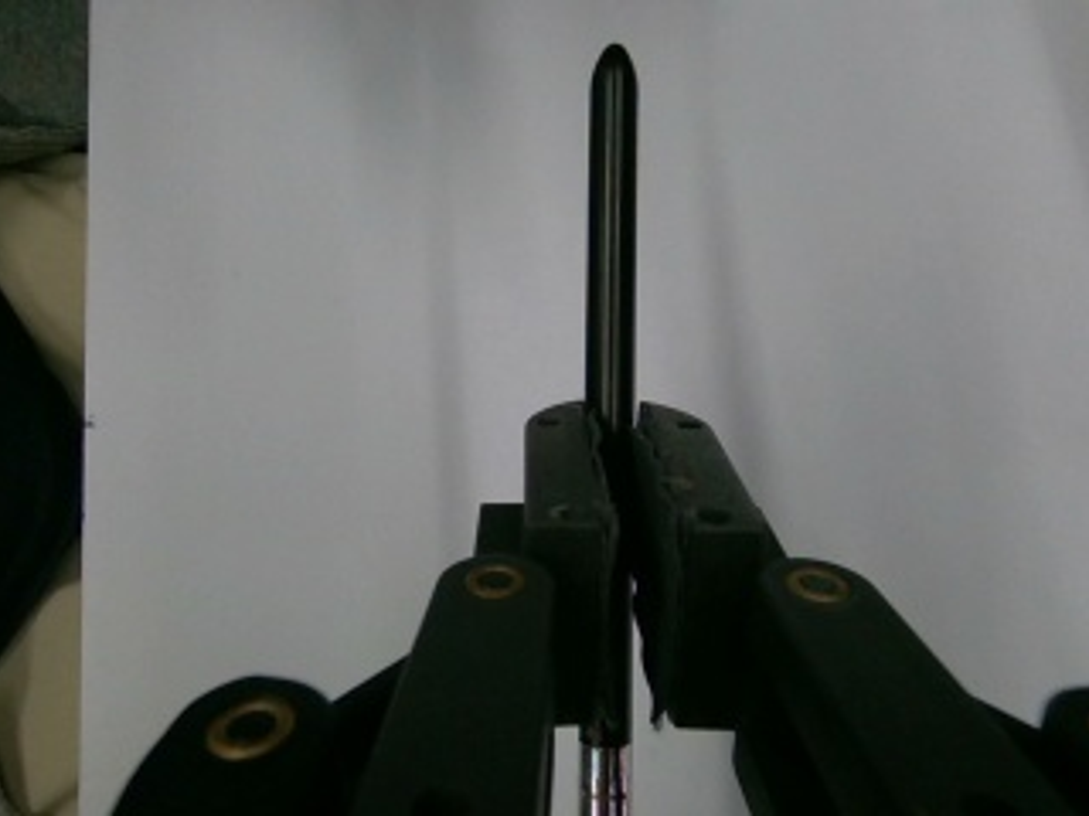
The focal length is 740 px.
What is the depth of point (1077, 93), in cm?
21.6
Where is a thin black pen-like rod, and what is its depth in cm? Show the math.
Pixel: (614, 79)
Endpoints: (608, 430), (615, 45)
Apparent span = √((615 − 608)² + (430 − 45)²) = 385 px
Actual span ≈ 4.8 cm
Depth = focal length × actual span / apparent span = 740 × 4.8 / 385 = 9.2 cm
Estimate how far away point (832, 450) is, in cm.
19.6
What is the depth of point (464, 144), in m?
0.223
